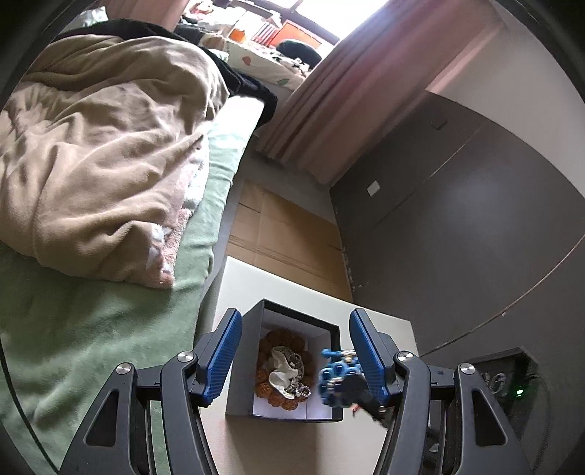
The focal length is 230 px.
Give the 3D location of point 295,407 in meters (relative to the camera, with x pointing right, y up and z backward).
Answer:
(0.001, -0.165, -0.201)

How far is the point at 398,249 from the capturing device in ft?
3.256

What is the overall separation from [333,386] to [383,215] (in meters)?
1.151

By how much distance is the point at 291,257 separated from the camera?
1.065 meters

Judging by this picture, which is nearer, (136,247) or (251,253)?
(136,247)

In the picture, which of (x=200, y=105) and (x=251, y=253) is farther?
(x=251, y=253)

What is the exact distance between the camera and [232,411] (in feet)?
0.531

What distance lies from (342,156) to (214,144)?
1227mm

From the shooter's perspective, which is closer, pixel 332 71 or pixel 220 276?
pixel 220 276

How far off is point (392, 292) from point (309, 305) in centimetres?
74.2

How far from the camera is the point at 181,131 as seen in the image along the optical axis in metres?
0.324

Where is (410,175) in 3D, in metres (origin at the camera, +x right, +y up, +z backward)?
(0.634, 0.425, -1.056)

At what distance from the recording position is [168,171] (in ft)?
0.915

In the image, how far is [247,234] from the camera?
98.7cm

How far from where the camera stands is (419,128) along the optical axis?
1081 millimetres

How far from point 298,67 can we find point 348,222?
1.109 metres

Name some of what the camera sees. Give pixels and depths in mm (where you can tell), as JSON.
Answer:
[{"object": "tan blanket", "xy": [102, 164]}, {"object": "bed", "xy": [109, 329], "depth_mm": 152}]

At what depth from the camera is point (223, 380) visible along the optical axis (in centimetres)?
8.0
